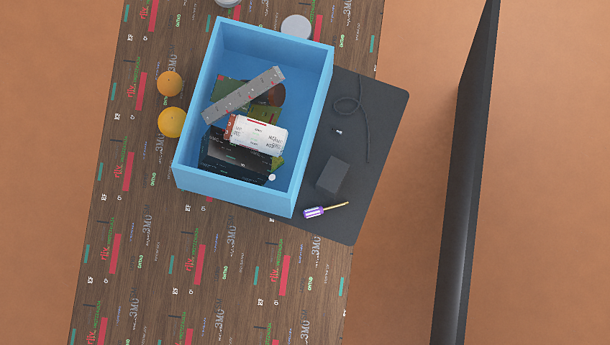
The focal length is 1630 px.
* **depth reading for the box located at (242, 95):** 3.98 meters
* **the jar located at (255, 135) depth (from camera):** 3.99 meters
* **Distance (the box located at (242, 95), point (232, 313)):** 0.55 meters
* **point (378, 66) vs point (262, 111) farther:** point (378, 66)
